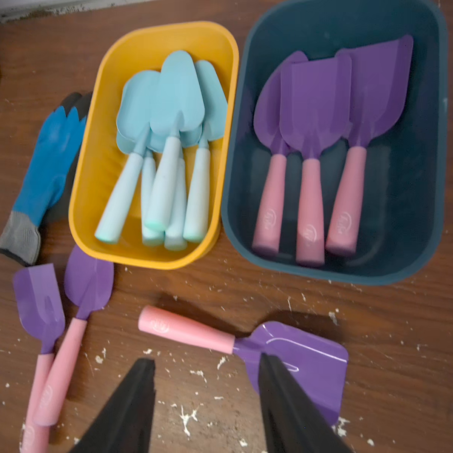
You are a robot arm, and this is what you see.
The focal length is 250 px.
Q: Is the tool tip left of the dark teal plastic tub @ (x=315, y=27)? (yes/no)
A: yes
Q: Teleop check — nudging the hand 20 cm forward, would it still be short of the yellow plastic tub @ (x=139, y=52)? (yes/no)
A: yes
Q: How far back from the lens is the dark teal plastic tub @ (x=315, y=27)?
A: 25.7 cm
Q: What lateral and vertical jog brings the TCP onto the line toward the yellow plastic tub @ (x=139, y=52)?
A: left by 7.3 cm, up by 12.7 cm
